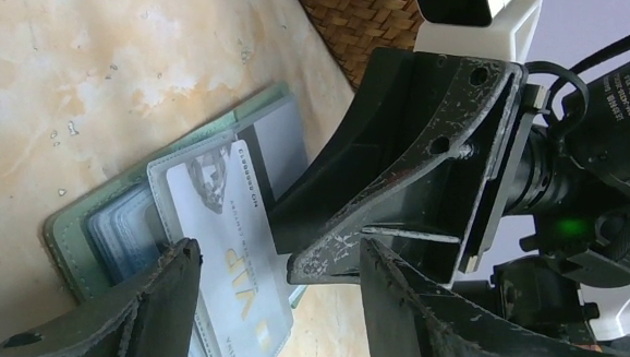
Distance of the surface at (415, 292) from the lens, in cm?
10.0 cm
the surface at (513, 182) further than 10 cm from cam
Yes
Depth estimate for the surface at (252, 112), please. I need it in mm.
219 mm
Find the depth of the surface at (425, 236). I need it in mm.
204 mm
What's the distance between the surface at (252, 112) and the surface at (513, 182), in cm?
13.4 cm
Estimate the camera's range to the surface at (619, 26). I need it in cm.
62.7 cm
